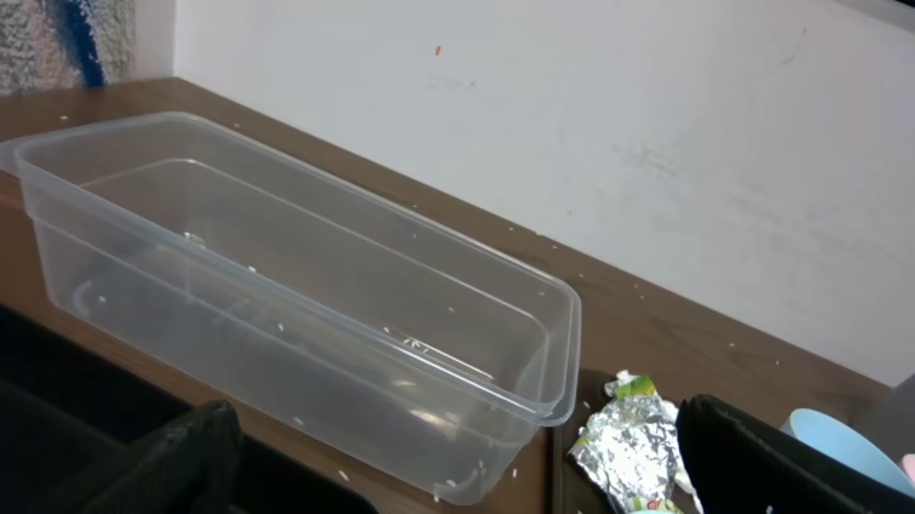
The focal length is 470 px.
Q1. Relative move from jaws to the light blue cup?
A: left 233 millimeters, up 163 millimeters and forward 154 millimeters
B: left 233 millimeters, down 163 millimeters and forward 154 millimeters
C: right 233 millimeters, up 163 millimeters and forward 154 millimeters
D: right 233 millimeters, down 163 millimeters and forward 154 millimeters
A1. D

